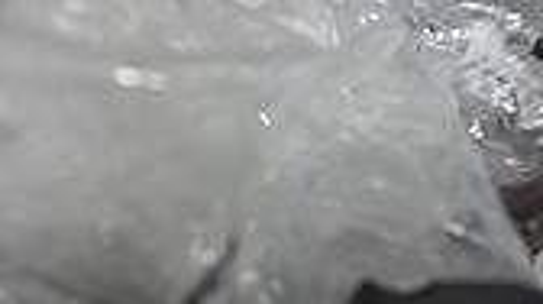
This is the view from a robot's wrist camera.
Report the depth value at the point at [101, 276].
Roughly 14.6 cm.
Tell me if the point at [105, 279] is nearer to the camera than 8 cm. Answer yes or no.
No.
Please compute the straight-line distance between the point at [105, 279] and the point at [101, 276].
Roughly 0.2 cm.
